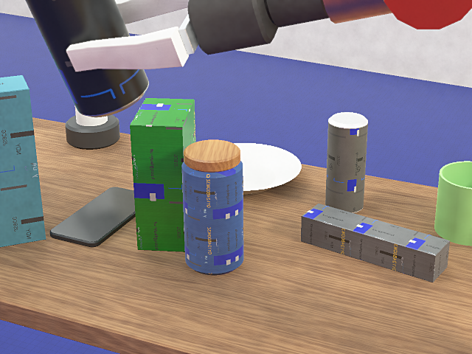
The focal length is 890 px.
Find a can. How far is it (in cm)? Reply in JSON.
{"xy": [346, 161], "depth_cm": 119.4}
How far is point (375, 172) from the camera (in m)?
3.59
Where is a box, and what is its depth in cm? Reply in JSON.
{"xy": [375, 242], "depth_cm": 109.4}
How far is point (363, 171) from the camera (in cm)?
121.1
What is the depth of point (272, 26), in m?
0.68
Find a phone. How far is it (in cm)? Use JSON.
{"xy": [97, 218], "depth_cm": 121.0}
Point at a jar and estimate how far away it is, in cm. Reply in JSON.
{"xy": [213, 206], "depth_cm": 104.3}
